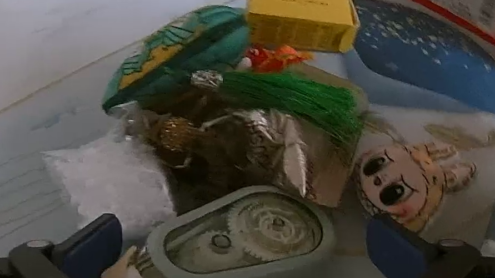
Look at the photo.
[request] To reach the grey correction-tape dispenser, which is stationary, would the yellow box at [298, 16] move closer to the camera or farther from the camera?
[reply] closer
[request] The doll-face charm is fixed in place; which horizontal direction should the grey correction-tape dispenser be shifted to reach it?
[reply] right
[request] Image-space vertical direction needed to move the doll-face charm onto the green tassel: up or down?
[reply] up
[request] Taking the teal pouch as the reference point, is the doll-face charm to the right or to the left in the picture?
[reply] right
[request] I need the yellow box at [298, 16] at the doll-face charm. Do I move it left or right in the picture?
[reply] right
